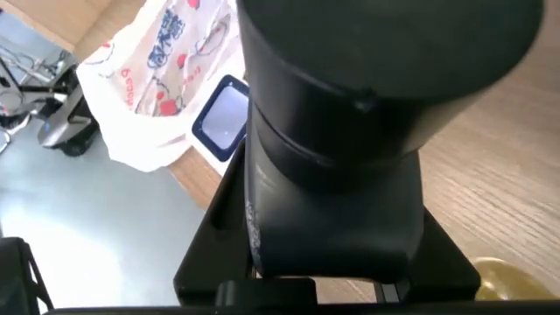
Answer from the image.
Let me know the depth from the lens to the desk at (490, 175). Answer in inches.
10.3in
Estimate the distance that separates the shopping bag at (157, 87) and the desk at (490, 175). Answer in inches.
19.6in
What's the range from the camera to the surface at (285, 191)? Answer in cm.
6.8cm
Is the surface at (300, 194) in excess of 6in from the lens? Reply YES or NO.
NO
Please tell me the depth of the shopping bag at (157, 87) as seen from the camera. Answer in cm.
50.7cm
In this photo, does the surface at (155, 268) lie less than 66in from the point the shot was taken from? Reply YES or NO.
YES
